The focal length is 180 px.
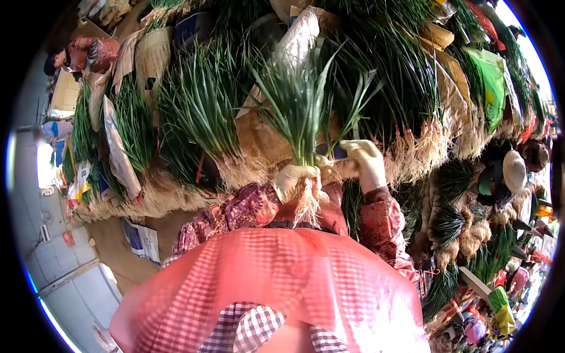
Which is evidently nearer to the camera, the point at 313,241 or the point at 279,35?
the point at 313,241

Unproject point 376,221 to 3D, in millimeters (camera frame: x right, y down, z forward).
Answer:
(179, 94, 330)

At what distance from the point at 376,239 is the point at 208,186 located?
60.3 cm

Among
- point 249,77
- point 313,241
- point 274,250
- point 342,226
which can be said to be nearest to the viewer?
point 274,250

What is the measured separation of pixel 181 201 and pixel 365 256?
870mm

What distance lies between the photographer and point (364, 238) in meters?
0.367

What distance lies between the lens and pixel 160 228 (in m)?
1.447

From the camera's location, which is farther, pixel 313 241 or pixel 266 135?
pixel 266 135

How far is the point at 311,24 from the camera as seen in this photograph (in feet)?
1.366

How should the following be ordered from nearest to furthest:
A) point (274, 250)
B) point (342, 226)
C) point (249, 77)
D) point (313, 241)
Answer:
point (274, 250)
point (313, 241)
point (249, 77)
point (342, 226)

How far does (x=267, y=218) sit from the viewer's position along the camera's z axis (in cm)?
36.1

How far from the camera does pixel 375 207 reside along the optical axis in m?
0.335

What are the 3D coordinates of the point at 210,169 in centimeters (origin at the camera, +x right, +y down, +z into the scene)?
(-27.4, -2.0, 58.8)

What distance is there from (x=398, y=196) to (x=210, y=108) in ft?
4.119

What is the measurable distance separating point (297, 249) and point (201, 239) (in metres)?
0.189

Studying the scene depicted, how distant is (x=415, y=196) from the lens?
3.928 ft

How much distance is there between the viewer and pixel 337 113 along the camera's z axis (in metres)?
0.522

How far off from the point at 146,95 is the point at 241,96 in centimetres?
49.8

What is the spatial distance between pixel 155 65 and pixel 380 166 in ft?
3.058

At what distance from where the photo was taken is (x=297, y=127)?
0.388 meters

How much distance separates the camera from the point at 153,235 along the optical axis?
1.473 metres

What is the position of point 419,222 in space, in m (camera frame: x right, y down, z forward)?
(1.135, 0.408, 1.225)
